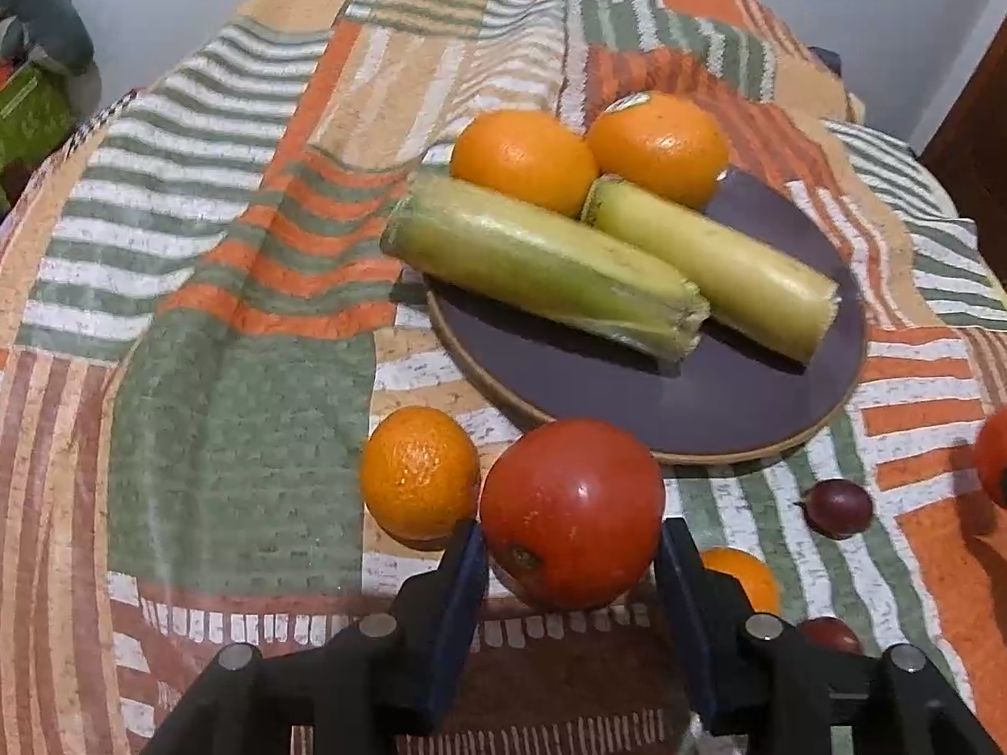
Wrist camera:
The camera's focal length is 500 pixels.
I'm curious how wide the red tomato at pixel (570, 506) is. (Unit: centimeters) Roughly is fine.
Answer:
~4 cm.
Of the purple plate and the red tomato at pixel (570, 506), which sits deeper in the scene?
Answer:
The purple plate.
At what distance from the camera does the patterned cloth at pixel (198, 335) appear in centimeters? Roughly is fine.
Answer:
~15 cm.
